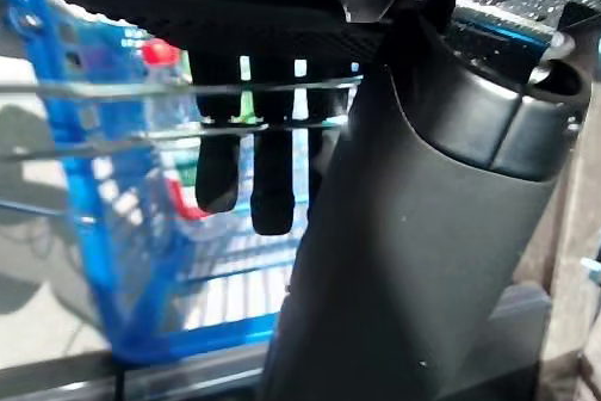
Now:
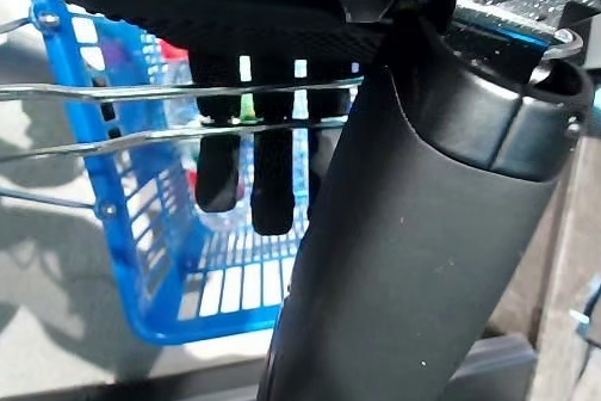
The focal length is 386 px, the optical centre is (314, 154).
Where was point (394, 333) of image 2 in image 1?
moved
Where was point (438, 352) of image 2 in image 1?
on the gripper
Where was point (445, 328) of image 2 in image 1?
on the gripper
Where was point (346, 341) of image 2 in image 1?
moved
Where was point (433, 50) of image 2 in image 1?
on the gripper
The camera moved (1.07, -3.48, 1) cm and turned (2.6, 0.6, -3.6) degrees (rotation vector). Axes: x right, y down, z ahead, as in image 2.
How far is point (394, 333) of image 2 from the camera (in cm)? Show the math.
Same point in image 1: it moved, so can't triangulate
Estimated depth: about 7.9 cm
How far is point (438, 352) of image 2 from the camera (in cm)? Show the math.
Same point in image 1: it moves with the camera, so can't triangulate
Estimated depth: about 8.1 cm
